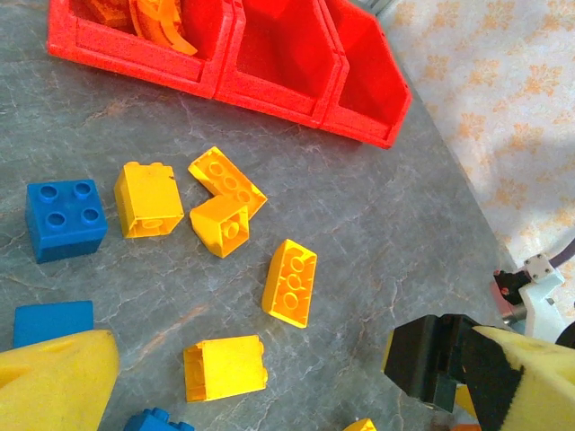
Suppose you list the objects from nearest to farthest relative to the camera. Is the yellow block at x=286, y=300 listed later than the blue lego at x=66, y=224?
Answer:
yes
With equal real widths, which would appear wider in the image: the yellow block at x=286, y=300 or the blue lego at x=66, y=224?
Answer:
the blue lego
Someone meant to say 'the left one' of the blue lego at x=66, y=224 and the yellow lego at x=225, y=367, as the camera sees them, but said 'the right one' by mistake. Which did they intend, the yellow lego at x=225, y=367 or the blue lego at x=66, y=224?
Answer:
the blue lego
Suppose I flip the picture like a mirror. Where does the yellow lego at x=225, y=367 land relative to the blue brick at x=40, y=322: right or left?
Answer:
left
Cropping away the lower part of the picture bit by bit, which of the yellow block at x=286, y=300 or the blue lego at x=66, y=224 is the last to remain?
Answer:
the blue lego
